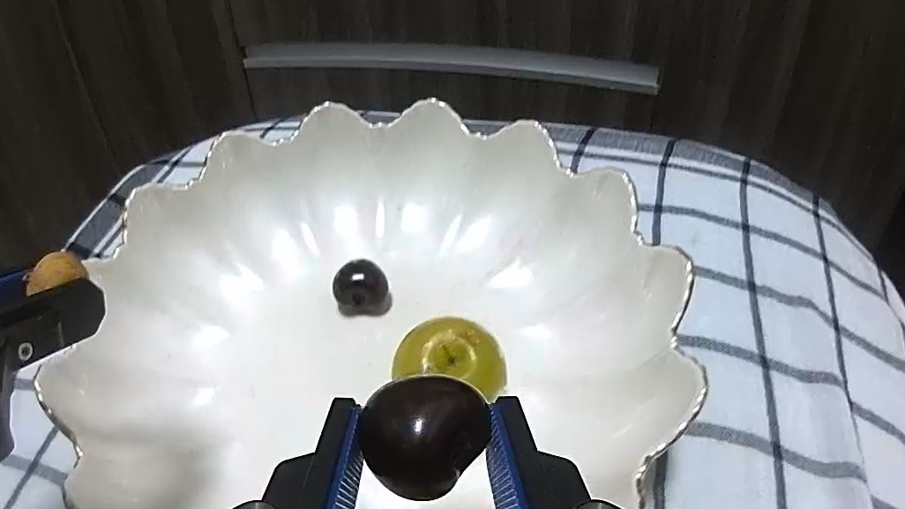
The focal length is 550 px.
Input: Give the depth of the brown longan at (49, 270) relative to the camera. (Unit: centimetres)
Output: 14.6 cm
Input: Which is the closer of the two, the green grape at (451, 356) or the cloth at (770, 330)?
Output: The green grape
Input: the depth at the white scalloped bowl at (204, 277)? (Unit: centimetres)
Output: 29.0 cm
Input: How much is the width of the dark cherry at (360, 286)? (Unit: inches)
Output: 1.1 in
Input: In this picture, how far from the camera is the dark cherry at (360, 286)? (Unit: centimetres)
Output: 27.4 cm
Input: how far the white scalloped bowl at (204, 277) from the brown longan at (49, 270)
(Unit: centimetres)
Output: 14.4 cm
